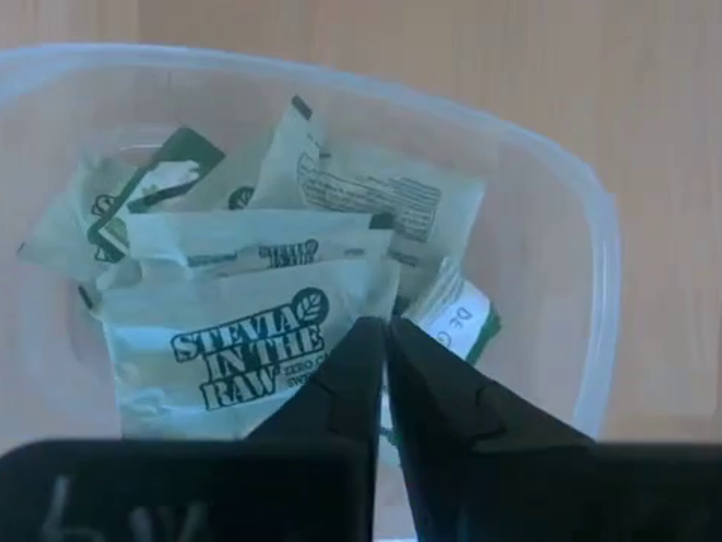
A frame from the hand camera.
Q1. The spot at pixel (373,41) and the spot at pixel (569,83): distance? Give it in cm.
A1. ~6.2 cm

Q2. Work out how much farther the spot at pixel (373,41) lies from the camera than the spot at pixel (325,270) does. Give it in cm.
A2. ~4.3 cm

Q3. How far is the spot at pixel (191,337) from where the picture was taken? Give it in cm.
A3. ~9.4 cm

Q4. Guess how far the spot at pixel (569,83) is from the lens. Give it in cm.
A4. ~15.3 cm

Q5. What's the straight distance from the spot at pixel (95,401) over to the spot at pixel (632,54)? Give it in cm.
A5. ~19.1 cm

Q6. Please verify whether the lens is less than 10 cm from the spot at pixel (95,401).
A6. no

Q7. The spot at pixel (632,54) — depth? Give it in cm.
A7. ~15.6 cm

